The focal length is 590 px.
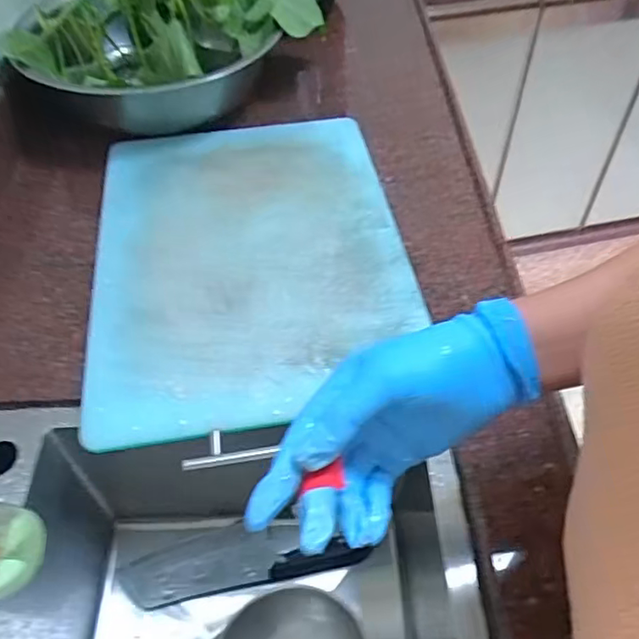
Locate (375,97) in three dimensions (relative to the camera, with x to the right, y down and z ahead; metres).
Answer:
(0.080, -0.320, 0.855)

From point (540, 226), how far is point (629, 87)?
43.3 cm

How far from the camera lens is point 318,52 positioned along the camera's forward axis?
0.933 meters

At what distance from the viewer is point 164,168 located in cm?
69.9

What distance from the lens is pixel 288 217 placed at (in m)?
0.656

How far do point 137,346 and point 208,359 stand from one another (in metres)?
0.067

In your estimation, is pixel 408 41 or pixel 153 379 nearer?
pixel 153 379

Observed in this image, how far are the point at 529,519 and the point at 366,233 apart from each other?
1.077 ft

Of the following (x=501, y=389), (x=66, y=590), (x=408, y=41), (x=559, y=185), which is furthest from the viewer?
(x=559, y=185)

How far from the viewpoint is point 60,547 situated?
1.828ft

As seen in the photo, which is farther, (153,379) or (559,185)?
(559,185)

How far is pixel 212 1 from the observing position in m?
0.750

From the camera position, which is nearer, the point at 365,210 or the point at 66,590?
the point at 66,590

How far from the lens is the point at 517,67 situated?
1.266 m

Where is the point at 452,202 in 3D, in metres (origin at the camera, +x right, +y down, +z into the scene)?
(0.156, -0.137, 0.696)

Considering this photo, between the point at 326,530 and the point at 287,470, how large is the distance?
38mm

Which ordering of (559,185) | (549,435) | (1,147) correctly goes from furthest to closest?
(559,185)
(1,147)
(549,435)

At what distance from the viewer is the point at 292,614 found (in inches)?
20.23

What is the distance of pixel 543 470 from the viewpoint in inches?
18.66

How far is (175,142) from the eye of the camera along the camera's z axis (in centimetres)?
74.4

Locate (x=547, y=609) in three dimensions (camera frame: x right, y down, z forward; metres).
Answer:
(0.157, 0.200, 0.409)

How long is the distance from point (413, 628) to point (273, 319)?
35.7 cm

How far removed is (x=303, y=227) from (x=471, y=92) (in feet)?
2.709
